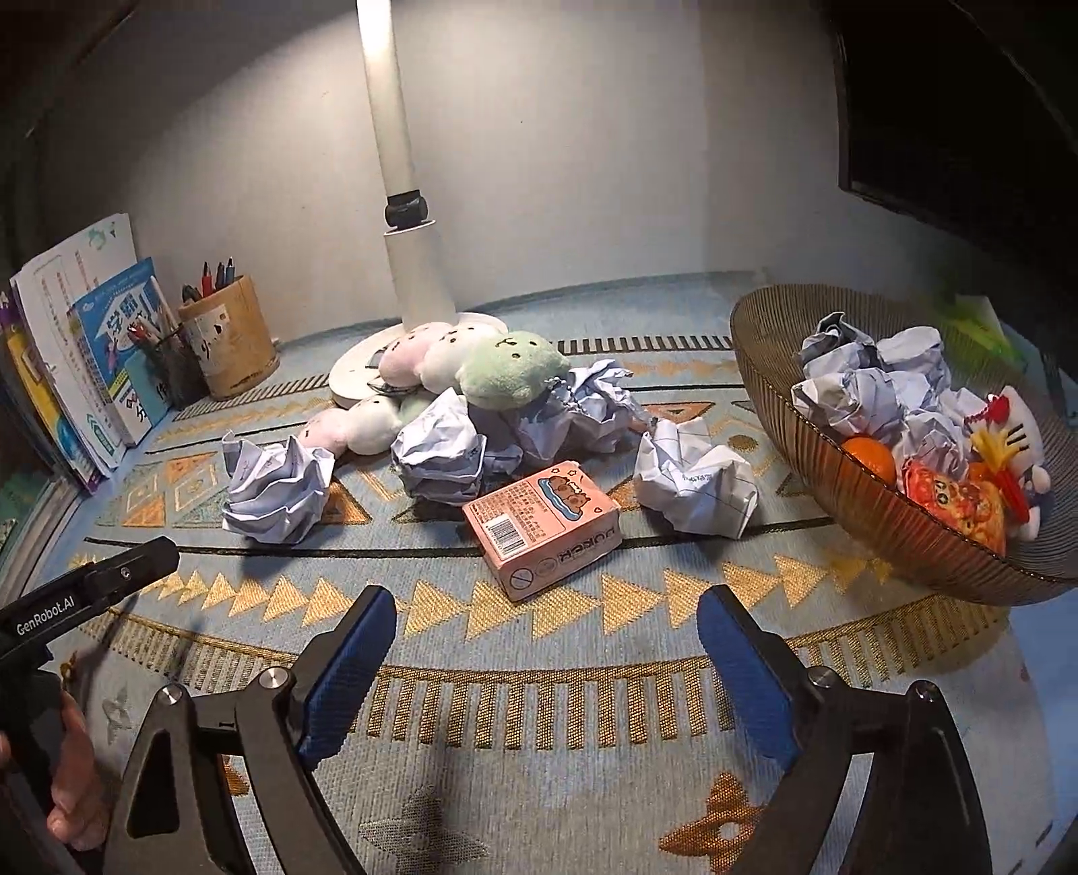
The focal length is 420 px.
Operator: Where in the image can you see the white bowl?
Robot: The camera can't see the white bowl from here.
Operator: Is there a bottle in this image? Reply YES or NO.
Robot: NO
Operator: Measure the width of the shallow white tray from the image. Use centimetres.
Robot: I can't find the shallow white tray in this picture.
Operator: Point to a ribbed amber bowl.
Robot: column 876, row 517
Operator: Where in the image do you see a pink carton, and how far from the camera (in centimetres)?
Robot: column 542, row 533, 16.2 centimeters
